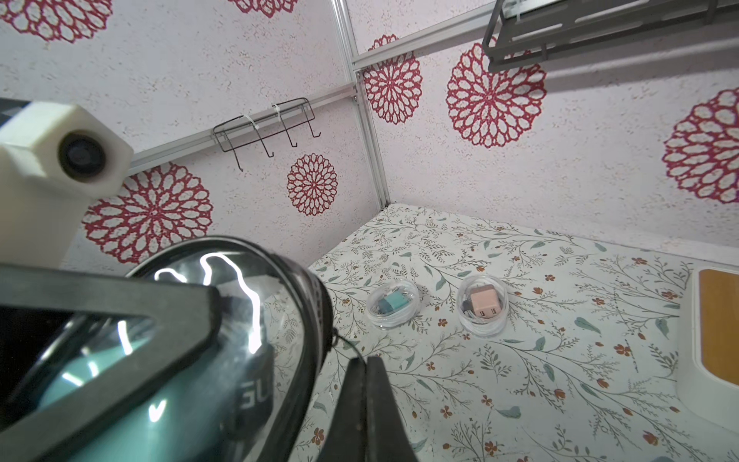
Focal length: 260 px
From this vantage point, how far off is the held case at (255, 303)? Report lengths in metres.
approx. 0.081 m

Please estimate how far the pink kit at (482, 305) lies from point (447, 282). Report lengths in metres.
approx. 0.110 m

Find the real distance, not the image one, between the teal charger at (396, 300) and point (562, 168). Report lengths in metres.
approx. 0.429 m

